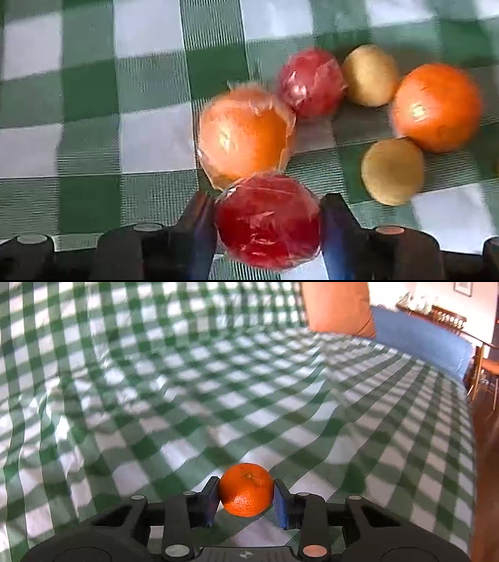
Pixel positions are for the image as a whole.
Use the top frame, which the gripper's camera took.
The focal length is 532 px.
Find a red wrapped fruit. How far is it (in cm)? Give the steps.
Position in the image: (268, 221)
Endpoints: (268, 173), (268, 269)
Size in pixels = 269 - 173 = 96 px
Actual size ≈ 2.5 cm
Depth = focal length · actual size / size in pixels = 532 · 2.5 / 96 = 13.9 cm
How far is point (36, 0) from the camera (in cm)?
25.5
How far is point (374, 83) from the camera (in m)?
0.224
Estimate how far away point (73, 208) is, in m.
0.204
